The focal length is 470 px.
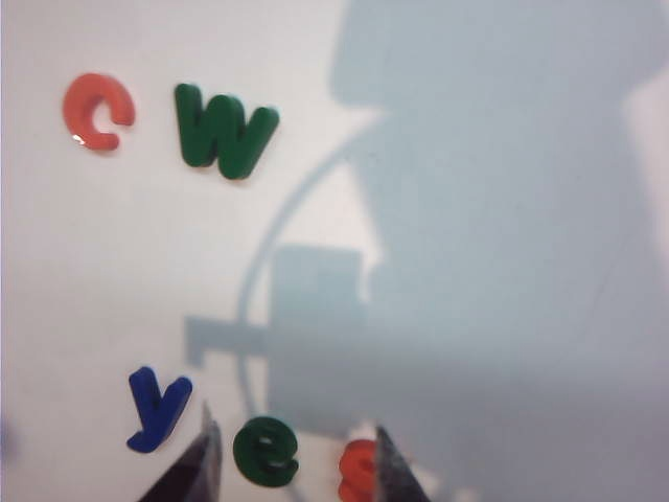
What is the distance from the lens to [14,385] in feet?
0.641

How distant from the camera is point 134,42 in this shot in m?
0.149

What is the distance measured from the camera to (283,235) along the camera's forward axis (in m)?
0.149

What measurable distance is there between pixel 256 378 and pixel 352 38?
4.39 inches

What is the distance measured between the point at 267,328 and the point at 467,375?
6.5 centimetres

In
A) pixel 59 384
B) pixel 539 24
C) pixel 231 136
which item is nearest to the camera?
pixel 539 24

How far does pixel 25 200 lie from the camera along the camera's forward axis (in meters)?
0.174

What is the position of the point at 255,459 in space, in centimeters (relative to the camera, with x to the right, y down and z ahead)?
(-2.9, 7.2, 16.5)

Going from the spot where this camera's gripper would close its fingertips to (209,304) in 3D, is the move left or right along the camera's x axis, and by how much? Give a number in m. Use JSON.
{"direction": "left", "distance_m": 0.036}

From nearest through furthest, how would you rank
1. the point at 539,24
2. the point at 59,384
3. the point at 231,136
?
the point at 539,24 → the point at 231,136 → the point at 59,384

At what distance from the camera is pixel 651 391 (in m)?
0.130

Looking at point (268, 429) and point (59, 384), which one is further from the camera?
point (59, 384)

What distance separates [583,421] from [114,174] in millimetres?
165

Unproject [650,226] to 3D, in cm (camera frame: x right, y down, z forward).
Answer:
(7.9, -0.6, 12.1)

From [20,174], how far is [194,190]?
7.1cm

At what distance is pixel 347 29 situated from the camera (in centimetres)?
13.1

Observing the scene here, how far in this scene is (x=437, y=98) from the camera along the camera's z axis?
12.9 centimetres

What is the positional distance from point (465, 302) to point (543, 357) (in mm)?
26

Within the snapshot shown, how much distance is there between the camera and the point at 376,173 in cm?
13.7

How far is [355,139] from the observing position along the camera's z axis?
13.7 cm

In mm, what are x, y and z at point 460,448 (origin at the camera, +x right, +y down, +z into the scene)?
(37, 61, 148)

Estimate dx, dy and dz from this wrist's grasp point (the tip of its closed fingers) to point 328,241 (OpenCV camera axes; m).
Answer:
(0.005, -0.040, 0.050)

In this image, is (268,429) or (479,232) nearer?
(479,232)

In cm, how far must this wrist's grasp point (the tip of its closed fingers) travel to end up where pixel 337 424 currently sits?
6.6

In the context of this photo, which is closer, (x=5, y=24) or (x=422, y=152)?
(x=422, y=152)

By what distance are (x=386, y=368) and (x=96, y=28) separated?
0.464 feet

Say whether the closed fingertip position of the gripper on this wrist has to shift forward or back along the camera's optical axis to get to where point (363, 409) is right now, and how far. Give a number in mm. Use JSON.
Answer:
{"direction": "forward", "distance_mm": 58}
